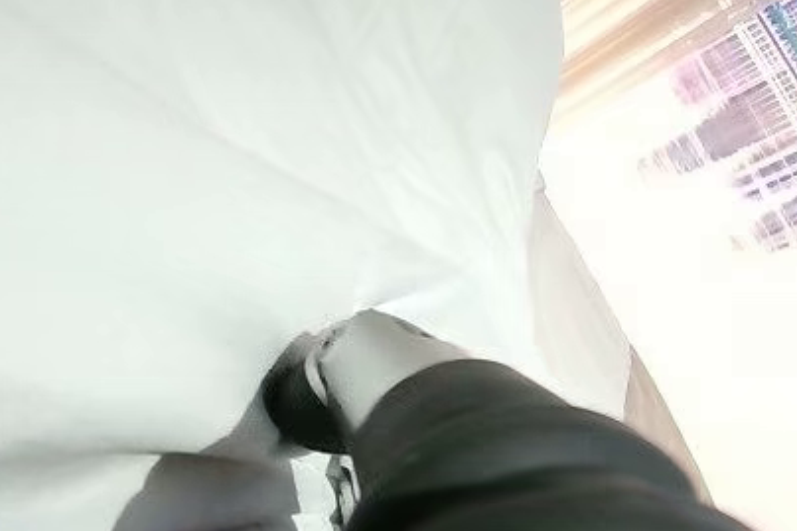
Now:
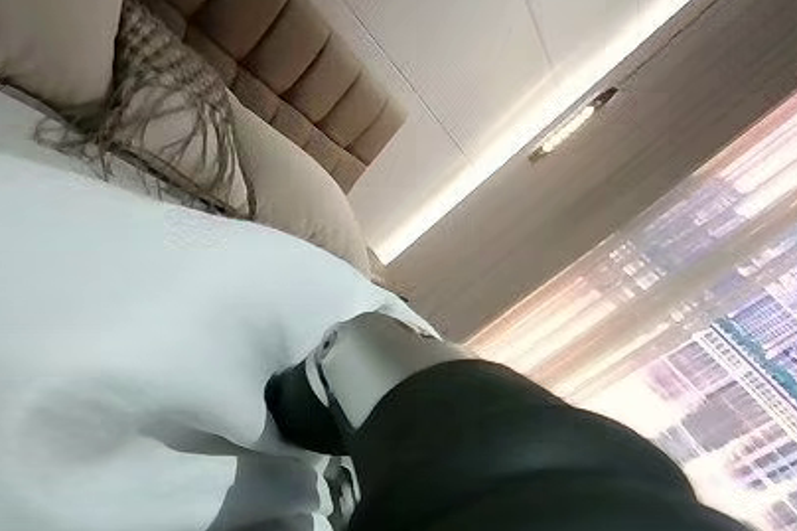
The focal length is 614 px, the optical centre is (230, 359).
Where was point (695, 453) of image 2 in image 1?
[701, 162]
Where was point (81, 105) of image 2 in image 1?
out of view
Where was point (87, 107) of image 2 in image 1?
out of view
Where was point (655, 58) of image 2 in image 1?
out of view
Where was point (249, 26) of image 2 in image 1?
out of view
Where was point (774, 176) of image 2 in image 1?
out of view
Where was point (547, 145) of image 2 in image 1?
out of view
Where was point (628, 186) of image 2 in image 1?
out of view
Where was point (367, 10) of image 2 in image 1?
out of view
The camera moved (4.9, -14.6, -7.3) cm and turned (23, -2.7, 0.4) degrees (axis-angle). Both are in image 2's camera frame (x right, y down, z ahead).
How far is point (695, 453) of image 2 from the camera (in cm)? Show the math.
Same point in image 1: (701, 162)
Lens distortion: too large to triangulate
Estimated depth ~ 226.3 cm
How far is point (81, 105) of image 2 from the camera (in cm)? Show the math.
Same point in image 1: out of view, so can't triangulate
Estimated depth ~ 109.3 cm
